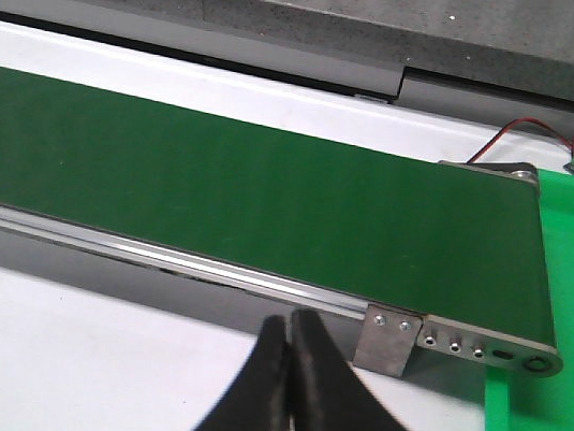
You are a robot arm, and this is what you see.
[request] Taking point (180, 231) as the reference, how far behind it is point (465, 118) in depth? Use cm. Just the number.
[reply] 24.0
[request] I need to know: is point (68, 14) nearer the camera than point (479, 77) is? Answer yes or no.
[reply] no
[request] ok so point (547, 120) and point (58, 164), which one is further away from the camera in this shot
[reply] point (547, 120)
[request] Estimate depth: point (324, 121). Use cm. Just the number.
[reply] 55.6
